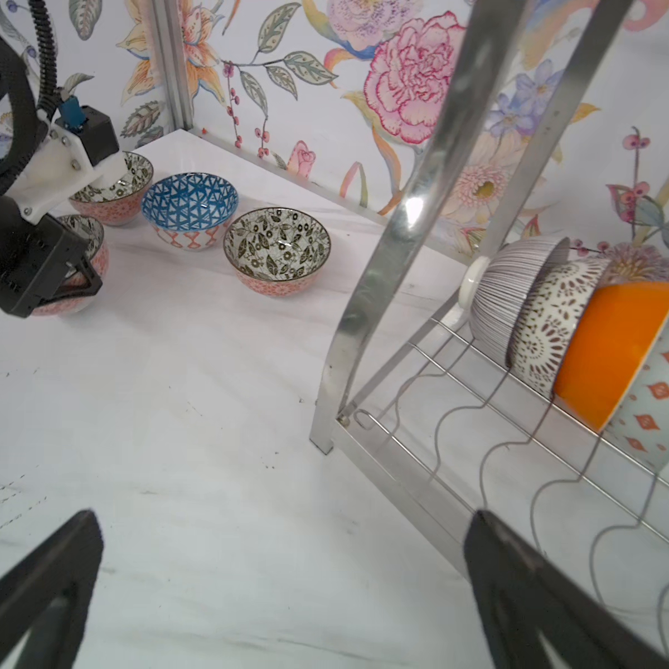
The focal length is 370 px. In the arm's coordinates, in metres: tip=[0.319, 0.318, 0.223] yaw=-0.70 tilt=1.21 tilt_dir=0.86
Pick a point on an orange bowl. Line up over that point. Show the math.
Orange bowl: at (626, 314)
Where the gripper would land: (268, 623)
Error right in the image ≈ 0.244 m
Error up in the image ≈ 0.145 m
Image right, in the arm's axes = (cos(yaw), sin(yaw)) = (cos(-0.70), sin(-0.70)) = (0.765, -0.644)
Image up, in the arm's axes = (-sin(yaw), cos(yaw)) = (0.644, 0.765)
Move = error right × image right + error up × image up = 0.244 × (0.765, -0.644) + 0.145 × (0.644, 0.765) = (0.280, -0.046) m
Goal = tip + move = (0.319, 0.318) + (0.280, -0.046) = (0.599, 0.272) m
Distance to move = √(0.280² + (-0.046)²) = 0.284 m
Lined up before the move (within 0.02 m)? 0.284 ≥ 0.02, so no
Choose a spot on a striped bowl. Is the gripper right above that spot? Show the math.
Striped bowl: at (522, 263)
Where the gripper would land: (268, 623)
Error right in the image ≈ 0.194 m
Error up in the image ≈ 0.196 m
Image right, in the arm's axes = (cos(yaw), sin(yaw)) = (cos(-0.70), sin(-0.70)) = (0.765, -0.644)
Image up, in the arm's axes = (-sin(yaw), cos(yaw)) = (0.644, 0.765)
Move = error right × image right + error up × image up = 0.194 × (0.765, -0.644) + 0.196 × (0.644, 0.765) = (0.275, 0.025) m
Goal = tip + move = (0.319, 0.318) + (0.275, 0.025) = (0.594, 0.343) m
Distance to move = √(0.275² + 0.025²) = 0.276 m
Lined up (within 0.02 m)? 0.276 ≥ 0.02, so no
